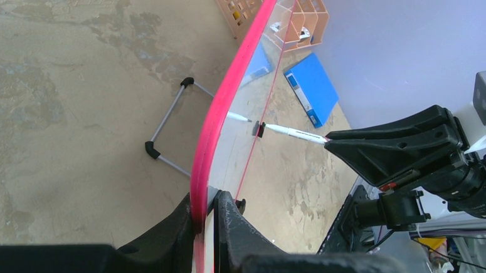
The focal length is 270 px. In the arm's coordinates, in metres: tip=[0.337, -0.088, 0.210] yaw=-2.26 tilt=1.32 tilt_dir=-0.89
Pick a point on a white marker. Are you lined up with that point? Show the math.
White marker: at (315, 138)
Where the gripper would land if it went straight down: (104, 234)
Gap right in the picture ≈ 0.194 m
Gap up in the picture ≈ 0.118 m
Picture right, in the arm's axes = (cos(yaw), sin(yaw)) = (cos(-2.26), sin(-2.26)) = (-0.636, -0.772)
Picture up, in the arm's axes = (-sin(yaw), cos(yaw)) = (0.772, -0.636)
Move = gap right × picture right + gap up × picture up = 0.194 × (-0.636, -0.772) + 0.118 × (0.772, -0.636) = (-0.032, -0.225) m
Goal = tip + move = (0.337, -0.088) + (-0.032, -0.225) = (0.305, -0.313) m
Distance to move = √((-0.032)² + (-0.225)²) = 0.227 m
Lined up (within 0.02 m)? 0.227 ≥ 0.02, so no
